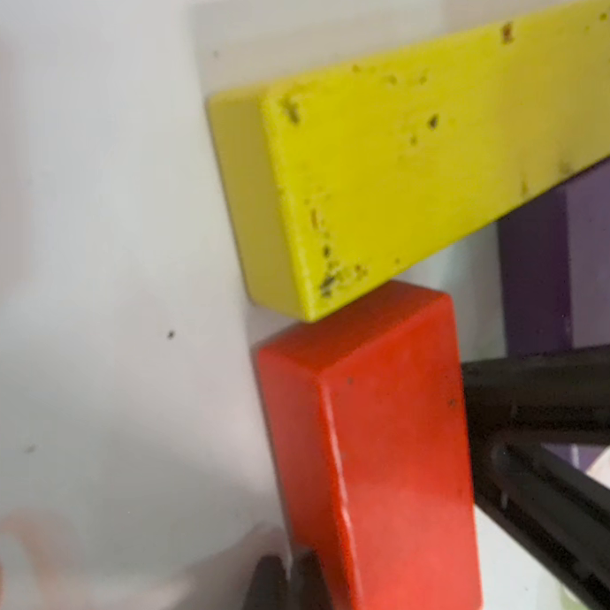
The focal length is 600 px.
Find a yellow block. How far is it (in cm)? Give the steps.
Position in the image: (385, 151)
Opposite edges: (413, 45), (462, 236)
Span in the image = √((462 − 413)² + (236 − 45)²) = 197 px
Real span ≈ 2.7 cm
Distance = focal length × real span / span in the image = 600 × 2.7 / 197 = 8.2 cm
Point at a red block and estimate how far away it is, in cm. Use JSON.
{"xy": [362, 387], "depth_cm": 8.3}
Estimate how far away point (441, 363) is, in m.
0.093
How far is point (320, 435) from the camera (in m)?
0.082
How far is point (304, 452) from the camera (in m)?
0.086
